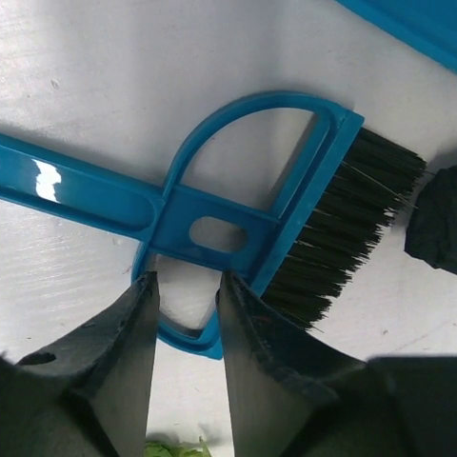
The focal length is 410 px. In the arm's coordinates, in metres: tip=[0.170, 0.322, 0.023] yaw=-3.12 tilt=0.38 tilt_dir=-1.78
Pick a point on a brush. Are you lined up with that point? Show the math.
Brush: pixel (169, 204)
Going straight down, the gripper lands at: (185, 271)
Error right in the picture ≈ -0.004 m
Error up in the picture ≈ 0.029 m
Picture right, in the arm's axes = (cos(yaw), sin(yaw)) = (cos(-3.12), sin(-3.12)) = (-1.000, -0.022)
Picture up, in the arm's axes = (-sin(yaw), cos(yaw)) = (0.022, -1.000)
Move = error right × picture right + error up × picture up = -0.004 × (-1.000, -0.022) + 0.029 × (0.022, -1.000) = (0.005, -0.029) m
Goal = tip + move = (0.170, 0.322) + (0.005, -0.029) = (0.175, 0.293) m
Distance to move = √(0.005² + (-0.029)²) = 0.029 m
Lined up (within 0.02 m)? 0.029 ≥ 0.02, so no
